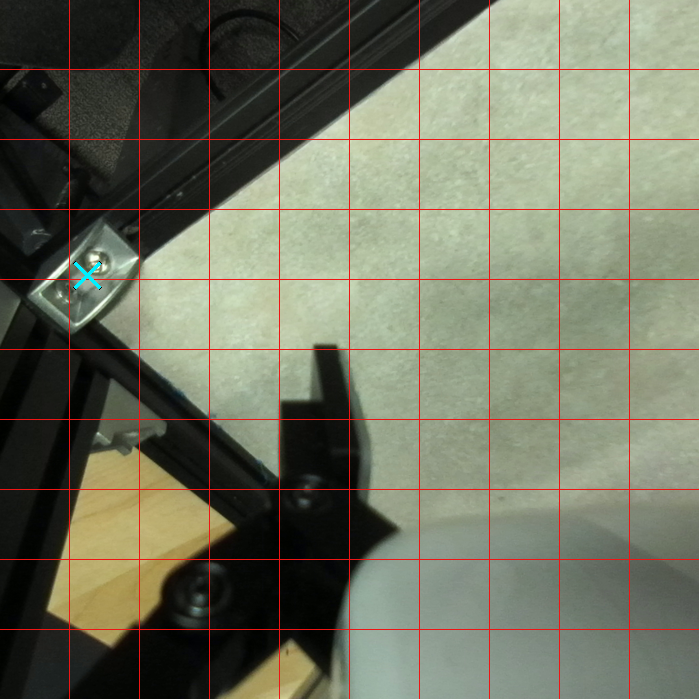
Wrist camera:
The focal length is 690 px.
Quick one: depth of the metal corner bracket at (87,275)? about 22.7 centimeters
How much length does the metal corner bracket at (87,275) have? about 3.5 centimeters
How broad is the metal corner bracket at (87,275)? about 2.0 centimeters
